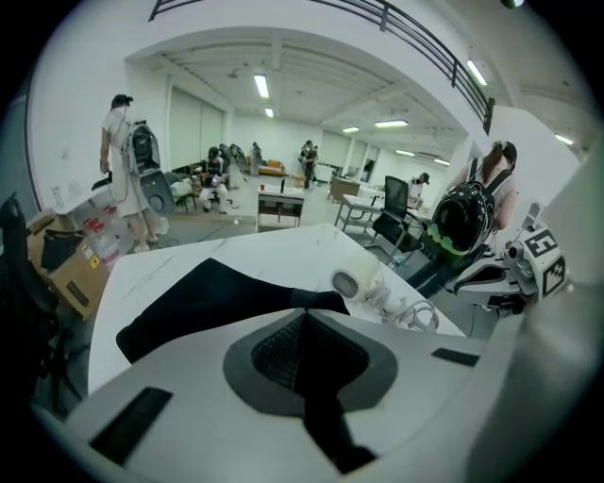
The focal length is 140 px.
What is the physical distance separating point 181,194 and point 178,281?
2941mm

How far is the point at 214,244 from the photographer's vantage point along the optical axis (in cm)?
33.5

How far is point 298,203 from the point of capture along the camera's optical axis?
1.791m

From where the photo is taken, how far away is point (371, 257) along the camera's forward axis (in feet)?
0.980

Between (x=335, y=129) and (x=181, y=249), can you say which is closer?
(x=181, y=249)

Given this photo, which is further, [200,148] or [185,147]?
[200,148]

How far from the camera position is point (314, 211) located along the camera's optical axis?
3384 millimetres

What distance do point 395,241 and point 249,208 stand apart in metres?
2.758

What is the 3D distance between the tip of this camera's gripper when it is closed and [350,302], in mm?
200

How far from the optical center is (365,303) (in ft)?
0.898

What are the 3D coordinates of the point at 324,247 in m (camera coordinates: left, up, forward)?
(-0.059, -0.027, 0.419)

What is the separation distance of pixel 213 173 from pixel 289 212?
5.538 ft

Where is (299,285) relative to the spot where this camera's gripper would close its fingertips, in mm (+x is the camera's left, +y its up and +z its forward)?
(18, -45, 179)

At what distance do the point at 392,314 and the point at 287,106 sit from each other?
5835mm

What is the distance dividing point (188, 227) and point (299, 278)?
6.519 ft

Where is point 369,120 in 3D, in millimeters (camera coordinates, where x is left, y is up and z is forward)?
(-2103, 3831, 3585)

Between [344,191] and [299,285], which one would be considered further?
[344,191]

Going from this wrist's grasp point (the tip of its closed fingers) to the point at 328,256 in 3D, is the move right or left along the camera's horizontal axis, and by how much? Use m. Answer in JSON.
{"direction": "right", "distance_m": 0.060}

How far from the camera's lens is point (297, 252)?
38.0cm

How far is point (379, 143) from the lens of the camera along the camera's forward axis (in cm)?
513.9

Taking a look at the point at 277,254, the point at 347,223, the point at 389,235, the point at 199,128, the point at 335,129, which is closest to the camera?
the point at 277,254

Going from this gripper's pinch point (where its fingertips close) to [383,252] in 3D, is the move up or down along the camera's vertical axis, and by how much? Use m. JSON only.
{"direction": "down", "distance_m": 0.155}

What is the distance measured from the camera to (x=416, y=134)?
3.176 m

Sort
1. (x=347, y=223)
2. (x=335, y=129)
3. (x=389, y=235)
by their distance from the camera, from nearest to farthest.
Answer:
(x=389, y=235), (x=347, y=223), (x=335, y=129)

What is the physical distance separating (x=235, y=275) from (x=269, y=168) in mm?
6506

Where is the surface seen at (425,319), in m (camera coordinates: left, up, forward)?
(-0.282, -0.189, 0.247)

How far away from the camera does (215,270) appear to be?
0.260 m
